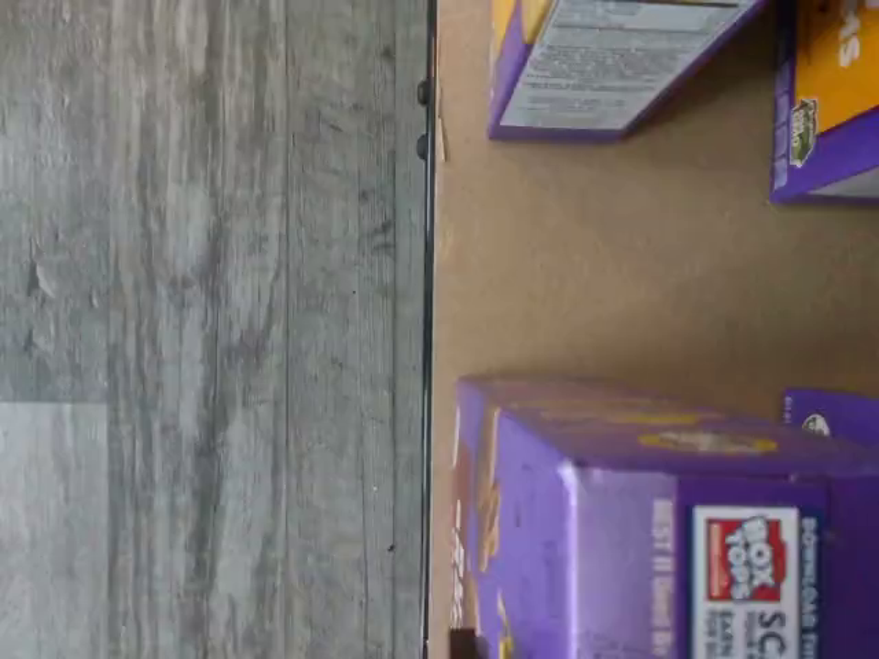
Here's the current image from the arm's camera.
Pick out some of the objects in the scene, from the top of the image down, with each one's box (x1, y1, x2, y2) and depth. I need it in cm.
purple cardboard box: [489, 0, 765, 141]; 21.8 cm
purple cardboard box: [772, 0, 879, 202]; 26.3 cm
purple cardboard box: [450, 378, 879, 659]; 10.0 cm
purple cardboard box: [783, 389, 879, 446]; 25.5 cm

